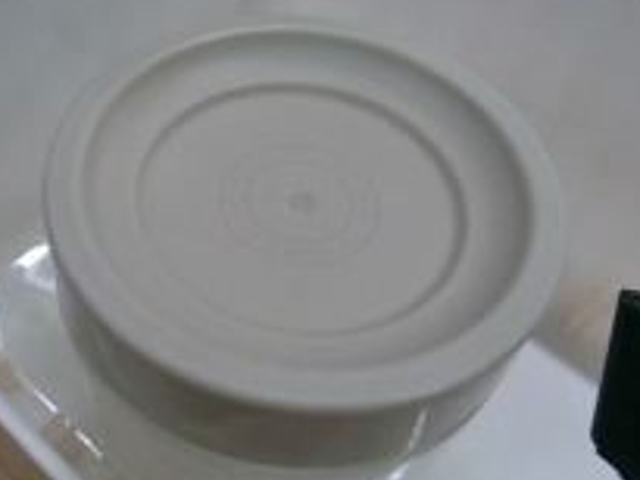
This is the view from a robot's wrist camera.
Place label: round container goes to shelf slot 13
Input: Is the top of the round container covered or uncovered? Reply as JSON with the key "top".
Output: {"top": "covered"}
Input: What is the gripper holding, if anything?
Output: The gripper doesn't appear to be holding anything.
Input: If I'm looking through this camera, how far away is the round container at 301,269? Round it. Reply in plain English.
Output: Somewhere near 4 inches.
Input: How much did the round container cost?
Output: Can't tell from the photo.
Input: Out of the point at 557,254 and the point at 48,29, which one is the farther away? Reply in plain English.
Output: The point at 48,29 is farther.
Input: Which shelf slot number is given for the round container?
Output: The round container goes to shelf slot 13.
